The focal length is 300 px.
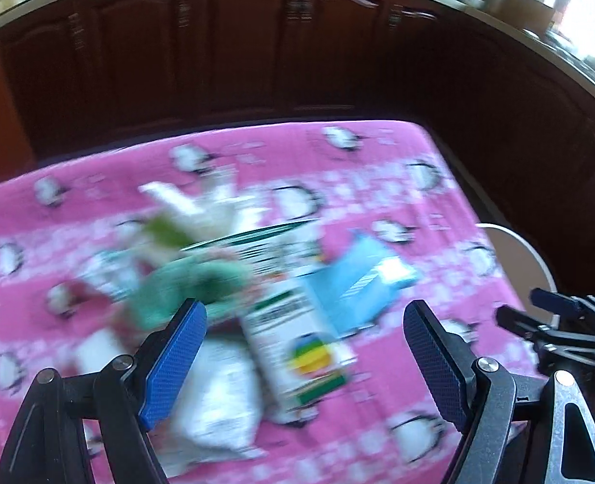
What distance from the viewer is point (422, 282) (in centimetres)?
30.6

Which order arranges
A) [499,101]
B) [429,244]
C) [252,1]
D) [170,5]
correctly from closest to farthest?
[429,244], [170,5], [252,1], [499,101]

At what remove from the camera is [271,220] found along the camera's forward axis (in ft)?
1.08

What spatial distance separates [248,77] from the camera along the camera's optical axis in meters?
1.05

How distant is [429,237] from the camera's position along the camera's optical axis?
34.3 cm

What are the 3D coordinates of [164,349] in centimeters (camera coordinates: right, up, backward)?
(-4.2, -3.4, -8.3)

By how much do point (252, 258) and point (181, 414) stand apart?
141 mm

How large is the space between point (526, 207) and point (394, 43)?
3.021ft

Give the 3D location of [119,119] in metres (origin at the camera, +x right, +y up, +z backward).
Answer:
(-0.735, 0.495, -0.989)

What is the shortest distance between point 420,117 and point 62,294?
1.74 m

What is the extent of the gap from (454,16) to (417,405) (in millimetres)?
1565

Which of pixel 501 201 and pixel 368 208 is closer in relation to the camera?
pixel 368 208

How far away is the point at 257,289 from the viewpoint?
209mm

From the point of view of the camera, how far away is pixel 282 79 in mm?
1106

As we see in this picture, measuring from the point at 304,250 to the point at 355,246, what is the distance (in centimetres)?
4.7

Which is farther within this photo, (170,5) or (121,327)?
(170,5)

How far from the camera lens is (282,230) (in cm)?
26.4

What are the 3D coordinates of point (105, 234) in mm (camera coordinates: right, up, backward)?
(-219, 7, -289)

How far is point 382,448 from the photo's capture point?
0.666 ft

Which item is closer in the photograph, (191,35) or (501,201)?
(191,35)

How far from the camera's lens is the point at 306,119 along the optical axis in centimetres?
131.3

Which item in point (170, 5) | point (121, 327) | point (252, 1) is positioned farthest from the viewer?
point (252, 1)

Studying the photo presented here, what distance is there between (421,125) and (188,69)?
1262mm
